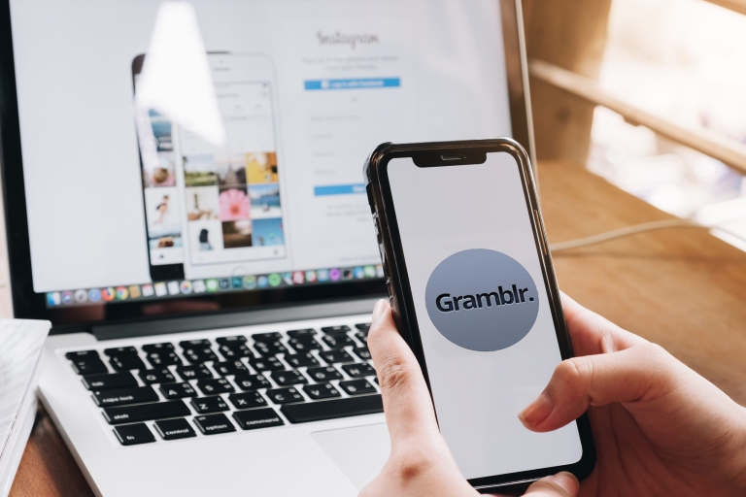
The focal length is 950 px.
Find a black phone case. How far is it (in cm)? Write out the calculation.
Position in the image: (401, 278)
Edges: (407, 144), (553, 473)
Size in pixels = √((553 - 407)² + (473 - 144)²) = 360 px
Real size ≈ 15.9 cm
Depth = focal length × real size / size in pixels = 950 × 15.9 / 360 = 42.0 cm
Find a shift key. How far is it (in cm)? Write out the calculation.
Position in the image: (146, 412)
Edges: (104, 416), (188, 408)
Size in pixels = √((188 - 104)² + (416 - 408)²) = 84 px
Real size ≈ 3.9 cm
Depth = focal length × real size / size in pixels = 950 × 3.9 / 84 = 44.1 cm
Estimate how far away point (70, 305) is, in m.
0.520
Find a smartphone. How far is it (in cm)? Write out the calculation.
Position in the image: (478, 301)
Edges: (431, 144), (527, 484)
Size in pixels = √((527 - 431)² + (484 - 144)²) = 353 px
Real size ≈ 15.5 cm
Depth = focal length × real size / size in pixels = 950 × 15.5 / 353 = 41.7 cm
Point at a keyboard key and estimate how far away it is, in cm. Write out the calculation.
Position in the image: (332, 409)
Edges: (284, 414), (383, 403)
Size in pixels = √((383 - 284)² + (414 - 403)²) = 100 px
Real size ≈ 4.8 cm
Depth = focal length × real size / size in pixels = 950 × 4.8 / 100 = 45.6 cm
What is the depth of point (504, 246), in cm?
42.5
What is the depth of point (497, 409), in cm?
40.4
